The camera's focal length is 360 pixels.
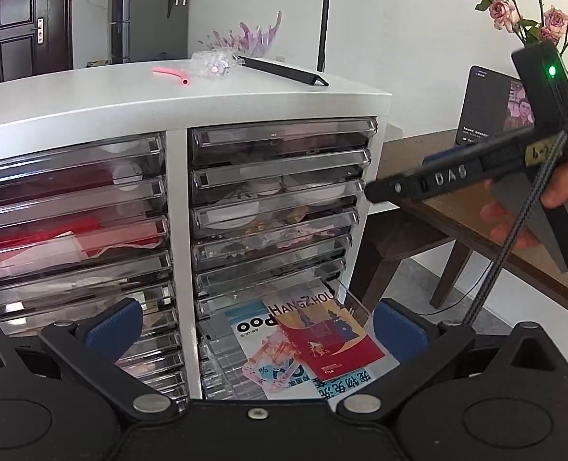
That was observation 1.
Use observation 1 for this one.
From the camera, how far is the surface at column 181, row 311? 0.416 metres
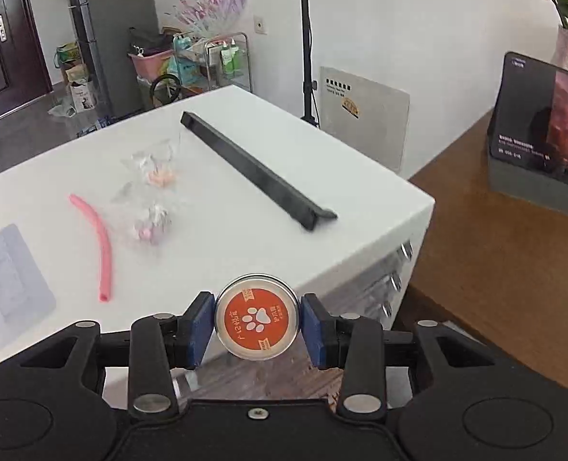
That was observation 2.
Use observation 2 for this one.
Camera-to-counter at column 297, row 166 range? 0.305 metres
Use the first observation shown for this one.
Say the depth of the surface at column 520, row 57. 0.167 metres
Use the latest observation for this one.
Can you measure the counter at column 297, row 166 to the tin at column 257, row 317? 0.188 metres
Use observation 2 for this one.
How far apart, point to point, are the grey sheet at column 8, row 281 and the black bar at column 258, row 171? 0.217 metres
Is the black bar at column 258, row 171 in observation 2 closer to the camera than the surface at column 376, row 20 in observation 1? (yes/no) Yes
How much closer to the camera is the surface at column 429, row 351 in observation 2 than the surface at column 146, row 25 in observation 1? 2.161 metres
